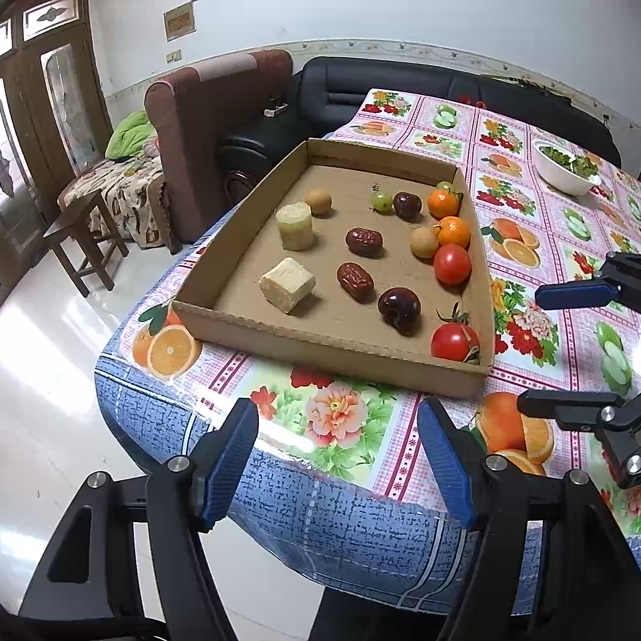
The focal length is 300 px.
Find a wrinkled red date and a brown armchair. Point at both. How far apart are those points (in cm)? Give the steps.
Wrinkled red date: pixel (356, 281), depth ≈ 22.3 cm
Brown armchair: pixel (208, 96), depth ≈ 96.7 cm
Difference across the image ≈ 112.0 cm
Depth difference = 96.7 - 22.3 = 74.4 cm
Distance = √(difference across the image² + depth difference²) = √(112.0² + 74.4²) = 134.5 cm
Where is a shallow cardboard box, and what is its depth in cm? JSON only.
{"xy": [249, 323], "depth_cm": 17.0}
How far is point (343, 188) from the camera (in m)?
0.336
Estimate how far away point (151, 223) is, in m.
1.389
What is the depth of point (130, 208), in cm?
133.4
